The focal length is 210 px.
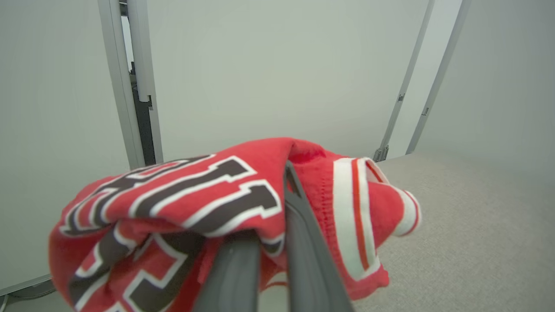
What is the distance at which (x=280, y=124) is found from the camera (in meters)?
0.684

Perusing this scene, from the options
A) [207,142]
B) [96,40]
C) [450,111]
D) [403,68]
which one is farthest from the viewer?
[403,68]

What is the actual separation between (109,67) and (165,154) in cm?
21.8

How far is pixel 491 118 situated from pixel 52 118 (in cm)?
123.1

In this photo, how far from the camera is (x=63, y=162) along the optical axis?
0.413 m

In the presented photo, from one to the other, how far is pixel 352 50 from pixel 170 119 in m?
0.604

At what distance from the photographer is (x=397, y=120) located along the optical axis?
1033 millimetres

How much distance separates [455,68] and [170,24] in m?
0.970

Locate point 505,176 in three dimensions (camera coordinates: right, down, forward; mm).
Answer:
(697, 67, 602)

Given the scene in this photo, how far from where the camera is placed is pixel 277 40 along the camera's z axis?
0.549 meters

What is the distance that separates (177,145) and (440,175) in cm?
69.5

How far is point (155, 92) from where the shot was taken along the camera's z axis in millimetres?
455

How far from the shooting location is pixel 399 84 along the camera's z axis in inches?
37.21

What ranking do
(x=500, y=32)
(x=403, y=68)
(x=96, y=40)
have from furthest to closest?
1. (x=403, y=68)
2. (x=500, y=32)
3. (x=96, y=40)

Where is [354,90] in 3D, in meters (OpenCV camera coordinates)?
(0.296, -0.241, 0.798)

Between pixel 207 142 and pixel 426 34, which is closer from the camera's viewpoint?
pixel 207 142

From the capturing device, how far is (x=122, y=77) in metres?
0.413

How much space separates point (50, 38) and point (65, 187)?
294 millimetres

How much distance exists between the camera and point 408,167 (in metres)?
0.579

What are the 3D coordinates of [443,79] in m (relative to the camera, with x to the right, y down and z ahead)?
(0.673, -0.300, 0.821)

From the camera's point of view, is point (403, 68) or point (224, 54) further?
point (403, 68)

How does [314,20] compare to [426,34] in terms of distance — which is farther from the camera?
[426,34]

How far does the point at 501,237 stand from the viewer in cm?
35.7
